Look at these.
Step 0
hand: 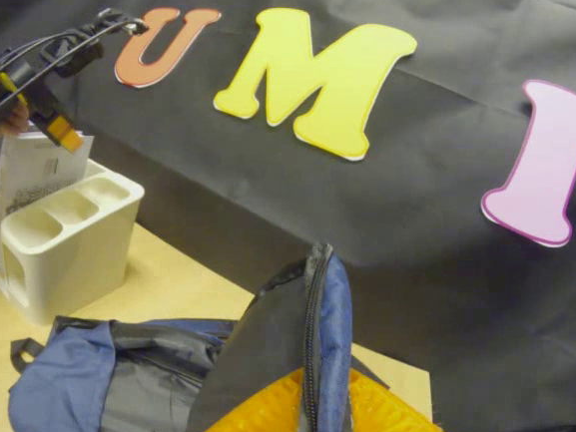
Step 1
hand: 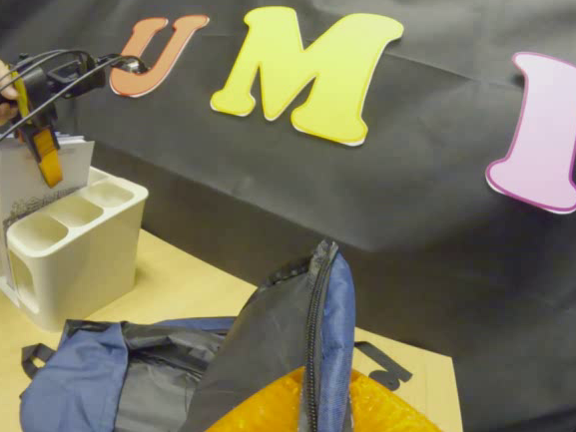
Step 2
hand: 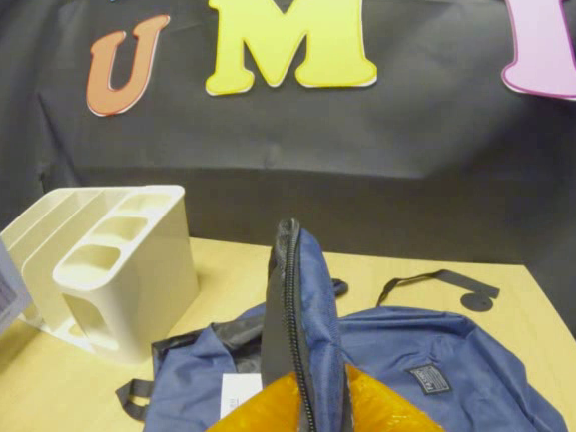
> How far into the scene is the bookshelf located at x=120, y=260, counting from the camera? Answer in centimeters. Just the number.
32.6
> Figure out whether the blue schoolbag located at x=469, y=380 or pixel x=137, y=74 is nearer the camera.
blue schoolbag located at x=469, y=380
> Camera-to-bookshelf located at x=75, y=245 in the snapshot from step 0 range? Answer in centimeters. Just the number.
36.4
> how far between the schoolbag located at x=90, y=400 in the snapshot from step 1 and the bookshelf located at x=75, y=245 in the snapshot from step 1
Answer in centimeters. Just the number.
21.3
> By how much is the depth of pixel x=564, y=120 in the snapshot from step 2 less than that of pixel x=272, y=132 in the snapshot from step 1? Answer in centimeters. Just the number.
23.4
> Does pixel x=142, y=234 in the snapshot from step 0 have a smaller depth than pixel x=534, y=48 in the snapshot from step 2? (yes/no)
No
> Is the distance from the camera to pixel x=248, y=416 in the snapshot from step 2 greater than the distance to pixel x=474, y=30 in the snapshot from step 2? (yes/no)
No
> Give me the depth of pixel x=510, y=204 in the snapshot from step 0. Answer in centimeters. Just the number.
41.8
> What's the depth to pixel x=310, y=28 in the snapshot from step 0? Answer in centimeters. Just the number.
57.8
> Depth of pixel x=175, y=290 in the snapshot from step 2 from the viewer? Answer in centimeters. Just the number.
43.5
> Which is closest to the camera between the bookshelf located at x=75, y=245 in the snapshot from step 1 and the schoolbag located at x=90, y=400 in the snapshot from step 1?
schoolbag
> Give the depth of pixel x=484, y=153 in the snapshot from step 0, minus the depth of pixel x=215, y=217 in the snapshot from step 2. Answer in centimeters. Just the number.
-27.4
